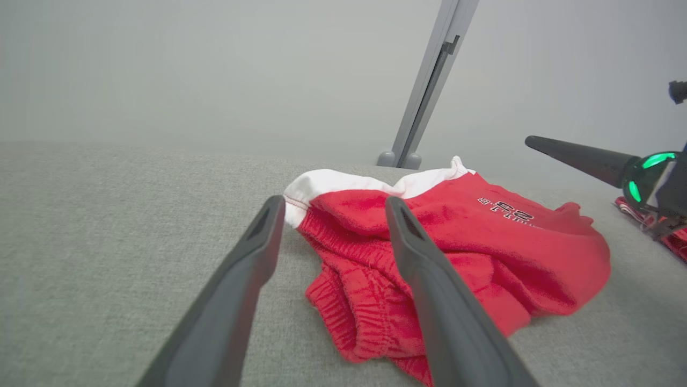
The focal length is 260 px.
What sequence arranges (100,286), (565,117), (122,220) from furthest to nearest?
(565,117)
(122,220)
(100,286)

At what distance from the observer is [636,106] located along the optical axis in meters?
0.597

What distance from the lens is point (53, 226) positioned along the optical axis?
0.188m

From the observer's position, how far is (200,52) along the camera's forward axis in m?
0.487

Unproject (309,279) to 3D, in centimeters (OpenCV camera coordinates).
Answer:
(-2.4, 6.7, 18.6)

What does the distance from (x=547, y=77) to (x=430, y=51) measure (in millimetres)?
271

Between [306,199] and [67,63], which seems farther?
[67,63]

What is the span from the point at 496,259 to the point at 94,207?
0.321 metres

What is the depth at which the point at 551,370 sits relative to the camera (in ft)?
0.517

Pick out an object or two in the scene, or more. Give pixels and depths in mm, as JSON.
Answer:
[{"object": "garment", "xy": [482, 252], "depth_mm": 200}]

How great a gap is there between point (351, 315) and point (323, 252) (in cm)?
5.1

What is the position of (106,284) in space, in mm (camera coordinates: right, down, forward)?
(-148, 62, 158)

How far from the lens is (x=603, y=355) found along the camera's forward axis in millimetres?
170

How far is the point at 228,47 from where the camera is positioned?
1.588ft

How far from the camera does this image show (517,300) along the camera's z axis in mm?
184

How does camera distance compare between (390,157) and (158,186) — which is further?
(390,157)

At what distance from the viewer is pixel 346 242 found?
0.630ft

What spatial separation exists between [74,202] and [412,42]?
0.537 metres
